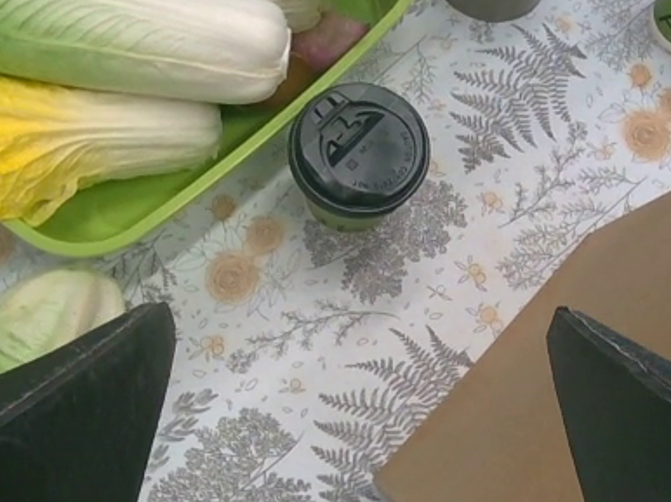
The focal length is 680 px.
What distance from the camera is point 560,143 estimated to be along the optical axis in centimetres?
56.1

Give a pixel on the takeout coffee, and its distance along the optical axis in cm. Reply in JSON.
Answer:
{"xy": [358, 153], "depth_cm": 42.4}

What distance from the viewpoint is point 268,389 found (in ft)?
1.651

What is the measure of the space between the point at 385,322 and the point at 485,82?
22.1 cm

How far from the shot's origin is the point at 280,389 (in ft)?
1.652

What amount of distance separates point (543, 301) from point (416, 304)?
99 mm

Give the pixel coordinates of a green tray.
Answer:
(138, 209)

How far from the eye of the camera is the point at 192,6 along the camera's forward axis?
1.330 ft

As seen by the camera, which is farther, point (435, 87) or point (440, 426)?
point (435, 87)

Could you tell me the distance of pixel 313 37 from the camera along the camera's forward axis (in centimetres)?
49.8

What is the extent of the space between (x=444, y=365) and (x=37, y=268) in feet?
1.021

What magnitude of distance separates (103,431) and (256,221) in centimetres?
42.1

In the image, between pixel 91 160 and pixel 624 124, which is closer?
pixel 91 160

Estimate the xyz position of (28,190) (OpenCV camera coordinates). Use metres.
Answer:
(-0.192, -0.038, 0.435)

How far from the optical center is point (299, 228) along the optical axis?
53.2 centimetres

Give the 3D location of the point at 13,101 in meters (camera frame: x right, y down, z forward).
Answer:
(-0.197, -0.091, 0.422)

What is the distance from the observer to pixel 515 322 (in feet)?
1.631

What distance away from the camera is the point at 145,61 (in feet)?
1.352

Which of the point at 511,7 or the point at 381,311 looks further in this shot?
the point at 511,7
